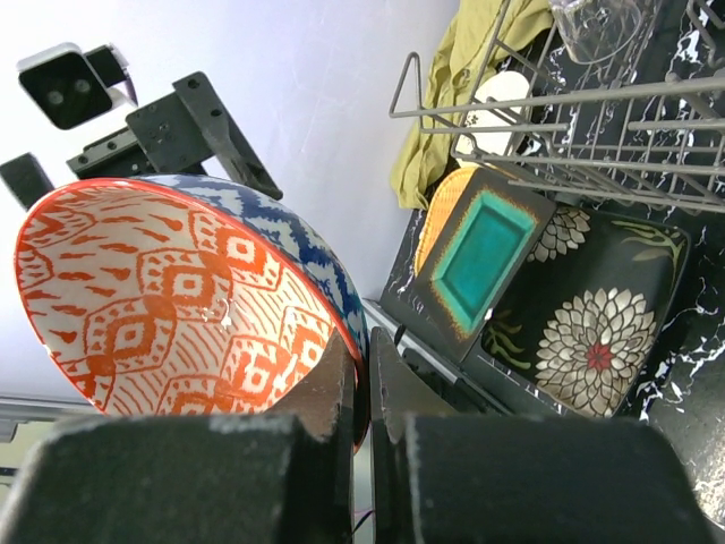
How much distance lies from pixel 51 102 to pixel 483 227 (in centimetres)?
47.6

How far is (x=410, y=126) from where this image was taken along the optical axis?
33.11 inches

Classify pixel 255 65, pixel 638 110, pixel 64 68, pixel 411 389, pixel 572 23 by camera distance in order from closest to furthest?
pixel 411 389
pixel 64 68
pixel 572 23
pixel 638 110
pixel 255 65

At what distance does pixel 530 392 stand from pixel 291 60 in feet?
2.02

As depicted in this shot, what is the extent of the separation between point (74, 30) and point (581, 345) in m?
0.76

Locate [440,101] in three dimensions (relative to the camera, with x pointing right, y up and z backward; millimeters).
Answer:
(130, 311, -785)

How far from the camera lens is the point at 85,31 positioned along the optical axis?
607 mm

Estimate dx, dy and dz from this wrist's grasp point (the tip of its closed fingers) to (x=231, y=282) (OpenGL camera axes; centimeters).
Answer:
(-5.0, 1.7, -2.0)

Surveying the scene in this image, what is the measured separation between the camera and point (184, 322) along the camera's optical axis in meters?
0.17

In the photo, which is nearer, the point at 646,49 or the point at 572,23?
the point at 572,23

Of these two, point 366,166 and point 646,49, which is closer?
point 646,49

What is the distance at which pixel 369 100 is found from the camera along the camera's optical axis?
79.6 centimetres

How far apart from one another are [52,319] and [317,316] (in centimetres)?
8.9

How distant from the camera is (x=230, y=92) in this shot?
70.2 centimetres

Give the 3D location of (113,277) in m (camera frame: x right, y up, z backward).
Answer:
(-0.090, 0.000, -0.156)

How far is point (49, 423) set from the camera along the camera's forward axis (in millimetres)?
706

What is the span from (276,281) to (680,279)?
0.37 metres

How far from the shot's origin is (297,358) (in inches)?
6.55

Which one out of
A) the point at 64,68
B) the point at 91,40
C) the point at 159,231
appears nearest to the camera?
the point at 159,231

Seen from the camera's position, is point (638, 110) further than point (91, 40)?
No

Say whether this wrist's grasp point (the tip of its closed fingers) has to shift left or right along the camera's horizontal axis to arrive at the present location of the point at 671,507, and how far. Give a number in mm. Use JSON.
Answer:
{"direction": "right", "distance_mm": 22}

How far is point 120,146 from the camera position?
0.30 m

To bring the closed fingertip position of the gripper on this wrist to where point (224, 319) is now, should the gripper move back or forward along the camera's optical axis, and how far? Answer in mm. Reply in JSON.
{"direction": "forward", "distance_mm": 27}

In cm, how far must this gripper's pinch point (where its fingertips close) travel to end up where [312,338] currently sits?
2.1

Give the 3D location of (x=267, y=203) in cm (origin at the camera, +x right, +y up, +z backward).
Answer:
(-2.7, 2.0, -11.9)

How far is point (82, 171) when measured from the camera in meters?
0.29

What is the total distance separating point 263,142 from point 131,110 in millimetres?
434
